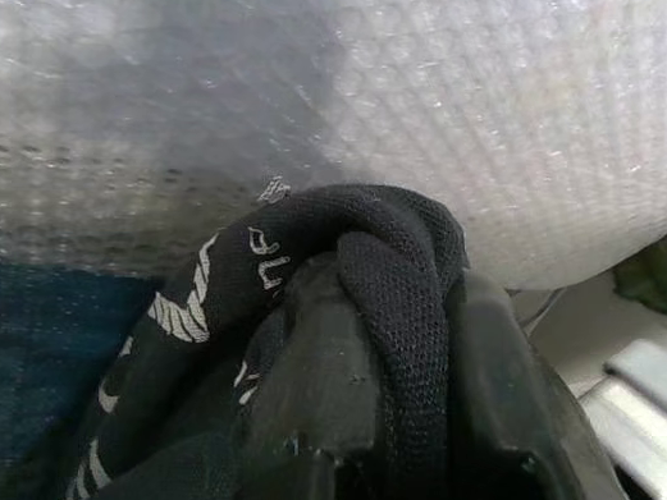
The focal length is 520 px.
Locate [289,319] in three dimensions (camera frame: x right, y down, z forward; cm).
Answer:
(-0.7, 1.1, 8.2)

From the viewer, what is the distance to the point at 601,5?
0.424 ft

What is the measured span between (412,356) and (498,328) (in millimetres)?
13

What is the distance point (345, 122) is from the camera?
0.464 ft

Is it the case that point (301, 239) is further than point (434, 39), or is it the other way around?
point (434, 39)

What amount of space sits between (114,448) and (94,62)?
0.299ft

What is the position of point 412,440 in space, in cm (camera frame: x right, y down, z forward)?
(0.9, 2.2, 6.1)

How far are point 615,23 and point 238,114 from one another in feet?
0.339

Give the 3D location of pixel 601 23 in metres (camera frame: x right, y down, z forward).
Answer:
(0.071, -0.060, 0.134)

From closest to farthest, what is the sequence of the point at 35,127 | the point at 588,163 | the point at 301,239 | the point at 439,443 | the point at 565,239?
the point at 439,443, the point at 301,239, the point at 35,127, the point at 588,163, the point at 565,239

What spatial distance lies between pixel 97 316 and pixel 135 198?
0.058 metres

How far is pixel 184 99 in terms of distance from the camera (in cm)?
12.4

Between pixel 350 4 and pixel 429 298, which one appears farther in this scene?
pixel 350 4

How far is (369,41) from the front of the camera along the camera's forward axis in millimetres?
122

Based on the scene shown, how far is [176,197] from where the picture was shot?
154 millimetres

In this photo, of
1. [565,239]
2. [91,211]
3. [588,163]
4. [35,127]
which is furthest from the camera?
[565,239]

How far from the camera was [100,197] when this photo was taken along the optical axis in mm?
148

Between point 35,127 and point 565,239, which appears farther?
point 565,239

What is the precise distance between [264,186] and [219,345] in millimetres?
60

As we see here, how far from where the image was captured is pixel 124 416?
128 millimetres

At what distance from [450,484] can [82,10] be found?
4.16 inches

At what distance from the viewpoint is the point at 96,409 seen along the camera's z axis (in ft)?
0.457

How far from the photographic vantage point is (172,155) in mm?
139
